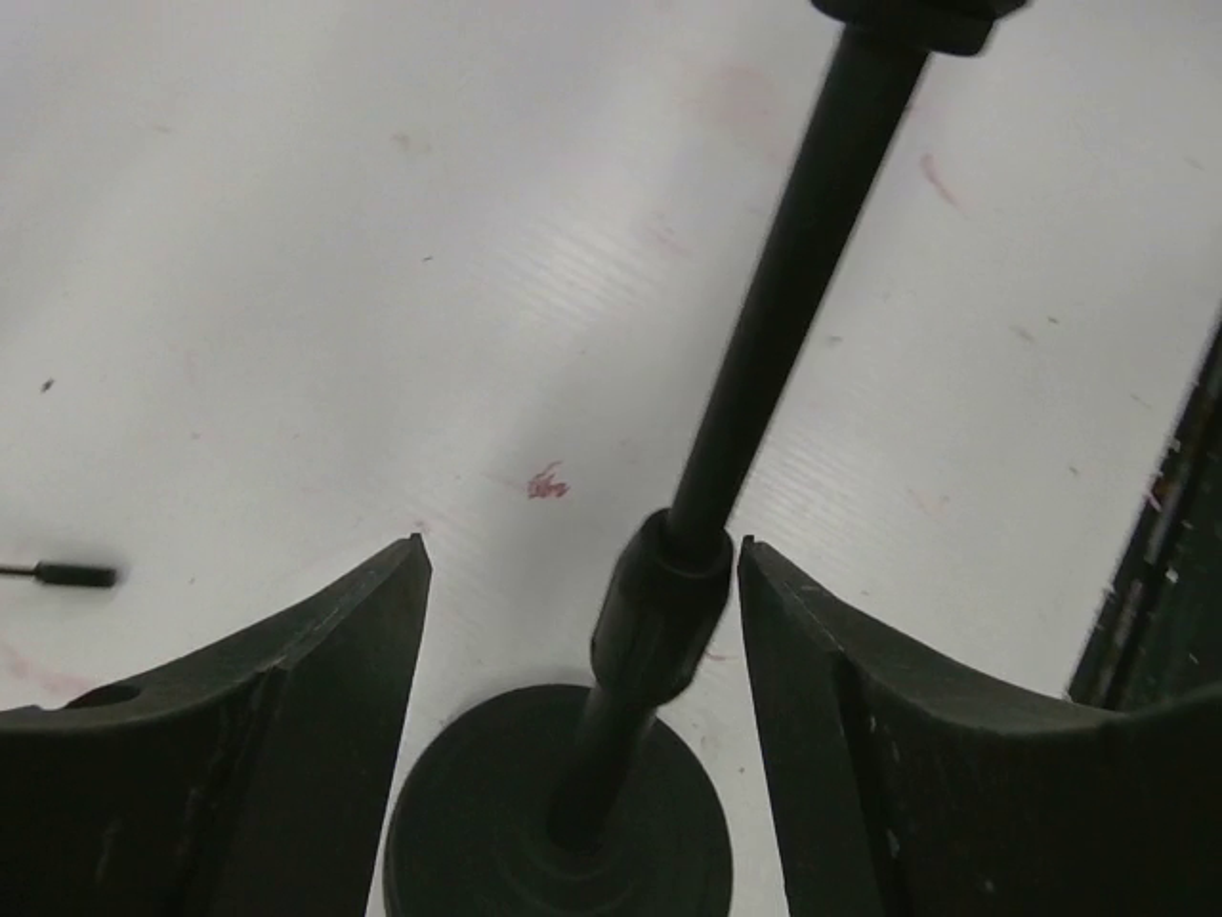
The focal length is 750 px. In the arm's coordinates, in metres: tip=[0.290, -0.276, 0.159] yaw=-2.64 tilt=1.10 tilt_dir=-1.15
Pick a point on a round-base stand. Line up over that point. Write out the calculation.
Round-base stand: pixel (472, 851)
Spot straight below the gripper: (542, 595)
Gap right in the image ≈ -0.023 m
Gap up in the image ≈ -0.086 m
Image right, in the arm's axes = (cos(yaw), sin(yaw)) = (cos(-2.64), sin(-2.64)) = (-0.877, -0.481)
Image up, in the arm's axes = (-sin(yaw), cos(yaw)) = (0.481, -0.877)
Move = gap right · image right + gap up · image up = -0.023 · (-0.877, -0.481) + (-0.086) · (0.481, -0.877) = (-0.021, 0.086) m
Goal = tip + move = (0.290, -0.276) + (-0.021, 0.086) = (0.269, -0.190) m
Distance to move = √((-0.021)² + 0.086²) = 0.089 m
Lined up before the move (within 0.02 m)? 0.089 ≥ 0.02, so no
